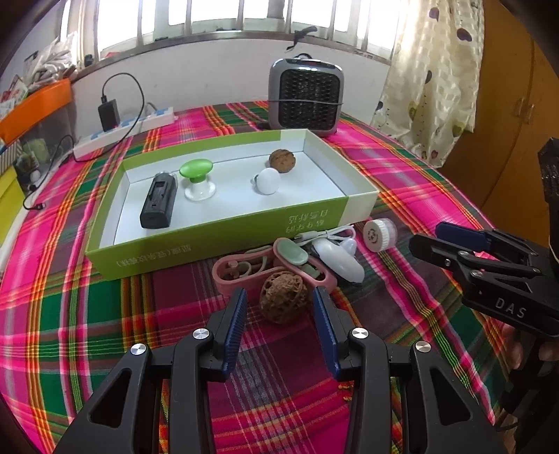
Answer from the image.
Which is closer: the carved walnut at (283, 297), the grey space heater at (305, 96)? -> The carved walnut.
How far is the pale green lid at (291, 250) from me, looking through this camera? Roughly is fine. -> Approximately 6 inches.
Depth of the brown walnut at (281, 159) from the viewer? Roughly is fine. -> Approximately 9 inches.
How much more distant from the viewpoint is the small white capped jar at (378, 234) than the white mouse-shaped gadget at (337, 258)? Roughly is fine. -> Approximately 1 inch.
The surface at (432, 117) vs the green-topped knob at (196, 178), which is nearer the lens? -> The green-topped knob at (196, 178).
